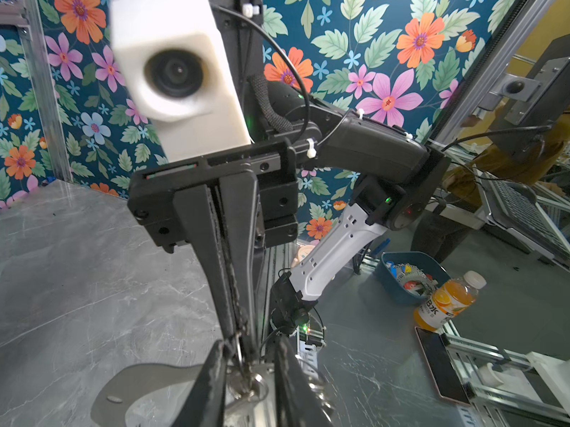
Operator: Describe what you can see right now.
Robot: I see a robot arm with black gripper fingers and a white camera unit over a grey marbled surface, with a flowery backdrop behind it and a bin, a drink bottle, a phone-like dark slab and a laptop off to the right.
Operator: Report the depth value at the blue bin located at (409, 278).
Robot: 773 millimeters.
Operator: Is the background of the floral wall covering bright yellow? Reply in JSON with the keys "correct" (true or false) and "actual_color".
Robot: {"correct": false, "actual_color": "dark teal blue"}
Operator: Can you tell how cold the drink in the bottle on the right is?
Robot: No, I can't tell the drink's temperature from a photo.
